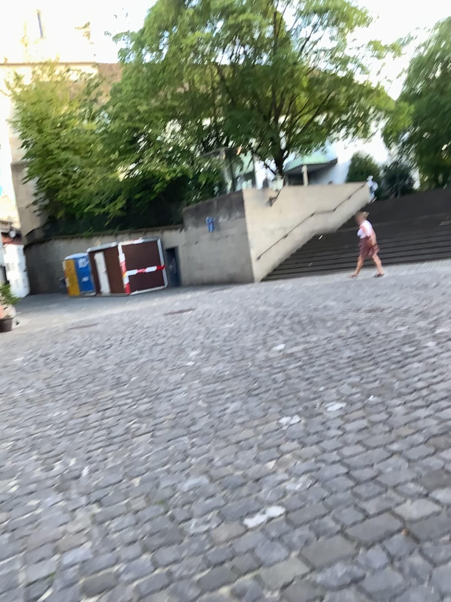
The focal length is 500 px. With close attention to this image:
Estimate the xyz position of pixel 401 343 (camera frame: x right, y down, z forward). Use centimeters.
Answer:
(173, 48, 491)

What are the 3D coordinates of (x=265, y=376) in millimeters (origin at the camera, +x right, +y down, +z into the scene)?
(374, 745, 4574)

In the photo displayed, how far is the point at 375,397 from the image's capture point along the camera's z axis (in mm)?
3545

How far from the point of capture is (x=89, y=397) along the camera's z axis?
4801 millimetres

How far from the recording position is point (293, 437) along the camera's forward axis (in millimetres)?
3096

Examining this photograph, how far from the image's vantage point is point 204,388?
14.8 ft

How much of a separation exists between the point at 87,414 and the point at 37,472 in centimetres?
108

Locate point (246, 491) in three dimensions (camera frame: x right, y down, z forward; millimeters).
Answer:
(113, 999, 2545)

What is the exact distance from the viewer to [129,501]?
8.68 ft

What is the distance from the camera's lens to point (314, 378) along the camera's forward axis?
4.25 meters

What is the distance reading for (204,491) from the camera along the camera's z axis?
103 inches

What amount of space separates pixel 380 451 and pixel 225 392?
1764 millimetres

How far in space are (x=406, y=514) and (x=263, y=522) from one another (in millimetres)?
615

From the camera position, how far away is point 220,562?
2.02m

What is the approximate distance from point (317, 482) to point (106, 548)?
105cm

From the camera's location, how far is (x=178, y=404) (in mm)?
4148

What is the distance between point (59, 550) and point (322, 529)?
120 centimetres
